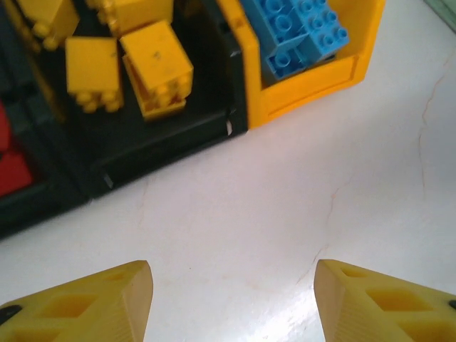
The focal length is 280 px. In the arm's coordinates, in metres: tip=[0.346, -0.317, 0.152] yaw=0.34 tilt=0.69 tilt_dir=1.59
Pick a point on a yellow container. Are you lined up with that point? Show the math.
Yellow container: pixel (268, 102)
Where the gripper would land if lowered vertically: (190, 248)
Offset right in the image ≈ 0.051 m
Offset up in the image ≈ 0.105 m
Image right, in the arm's axes = (cos(yaw), sin(yaw)) = (cos(0.34), sin(0.34)) = (0.943, 0.333)
Image up, in the arm's axes = (-sin(yaw), cos(yaw)) = (-0.333, 0.943)
Move = offset right × image right + offset up × image up = 0.051 × (0.943, 0.333) + 0.105 × (-0.333, 0.943) = (0.013, 0.116) m
Target = tip + move = (0.346, -0.317) + (0.013, 0.116) = (0.359, -0.201) m
Distance to move = √(0.013² + 0.116²) = 0.117 m
Lined up (within 0.02 m)? 0.117 ≥ 0.02, so no
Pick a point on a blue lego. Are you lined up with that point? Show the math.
Blue lego: pixel (282, 65)
Where the gripper would land if lowered vertically: (190, 248)
Offset right in the image ≈ 0.070 m
Offset up in the image ≈ 0.146 m
Image right, in the arm's axes = (cos(yaw), sin(yaw)) = (cos(0.34), sin(0.34)) = (0.943, 0.333)
Image up, in the arm's axes = (-sin(yaw), cos(yaw)) = (-0.333, 0.943)
Move = offset right × image right + offset up × image up = 0.070 × (0.943, 0.333) + 0.146 × (-0.333, 0.943) = (0.017, 0.161) m
Target = tip + move = (0.346, -0.317) + (0.017, 0.161) = (0.363, -0.156) m
Distance to move = √(0.017² + 0.161²) = 0.162 m
Lined up (within 0.02 m)? 0.162 ≥ 0.02, so no
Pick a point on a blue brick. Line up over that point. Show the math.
Blue brick: pixel (274, 19)
Where the gripper would land if lowered vertically: (190, 248)
Offset right in the image ≈ 0.055 m
Offset up in the image ≈ 0.169 m
Image right, in the arm's axes = (cos(yaw), sin(yaw)) = (cos(0.34), sin(0.34)) = (0.943, 0.333)
Image up, in the arm's axes = (-sin(yaw), cos(yaw)) = (-0.333, 0.943)
Move = offset right × image right + offset up × image up = 0.055 × (0.943, 0.333) + 0.169 × (-0.333, 0.943) = (-0.004, 0.178) m
Target = tip + move = (0.346, -0.317) + (-0.004, 0.178) = (0.342, -0.139) m
Distance to move = √((-0.004)² + 0.178²) = 0.178 m
Already lined up (within 0.02 m)? 0.178 ≥ 0.02, so no
